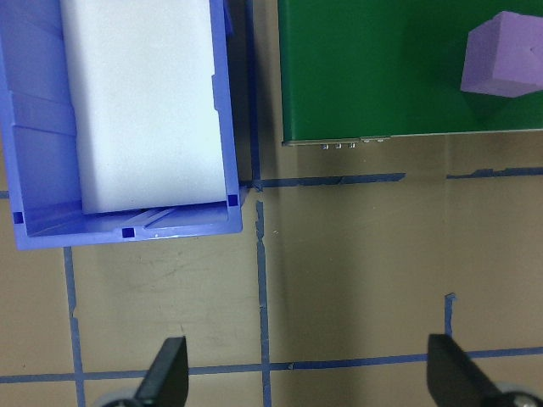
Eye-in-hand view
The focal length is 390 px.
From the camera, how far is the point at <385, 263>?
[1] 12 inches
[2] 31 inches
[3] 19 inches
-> [3]
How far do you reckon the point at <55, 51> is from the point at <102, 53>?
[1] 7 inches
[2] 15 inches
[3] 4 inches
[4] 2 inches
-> [4]
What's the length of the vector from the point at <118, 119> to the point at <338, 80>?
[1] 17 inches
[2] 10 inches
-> [2]
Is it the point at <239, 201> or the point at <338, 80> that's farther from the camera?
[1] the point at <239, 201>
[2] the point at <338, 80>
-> [2]
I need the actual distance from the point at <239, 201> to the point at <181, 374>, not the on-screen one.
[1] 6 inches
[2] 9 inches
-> [2]
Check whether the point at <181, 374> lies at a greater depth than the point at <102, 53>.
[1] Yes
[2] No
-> [2]
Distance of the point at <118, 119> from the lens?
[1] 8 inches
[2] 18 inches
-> [2]
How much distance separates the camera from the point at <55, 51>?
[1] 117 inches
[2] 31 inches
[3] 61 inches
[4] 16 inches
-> [4]
